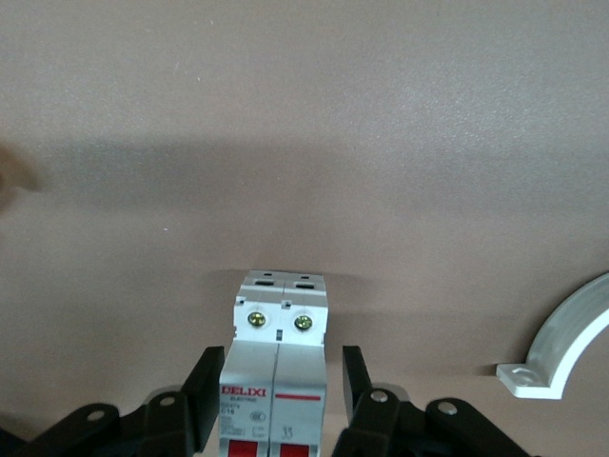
[request] depth from camera for the circuit breaker located at (279, 367)
[reply] 12.5 cm from the camera.
[request] depth from camera for pixel (108, 32)
[reply] 15.5 cm from the camera.
[request] depth from camera for pixel (263, 328)
[reply] 13.9 cm from the camera.
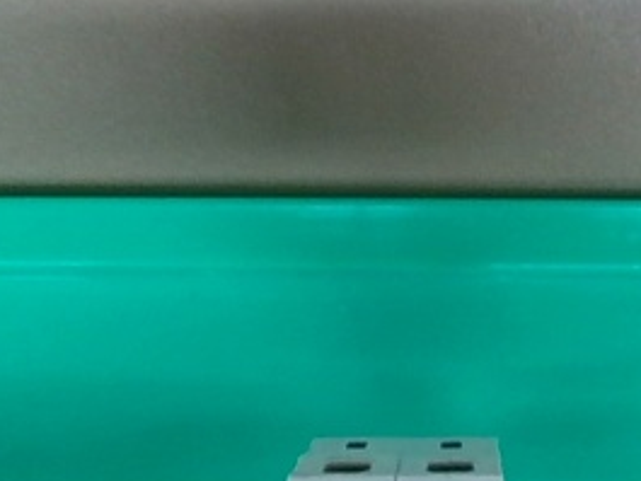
[request] depth from camera for pixel (1, 88)
[reply] 22.0 cm from the camera.
[request] depth from camera for pixel (73, 310)
[reply] 23.1 cm from the camera.
[request] depth from camera for pixel (49, 66)
[reply] 21.7 cm from the camera.
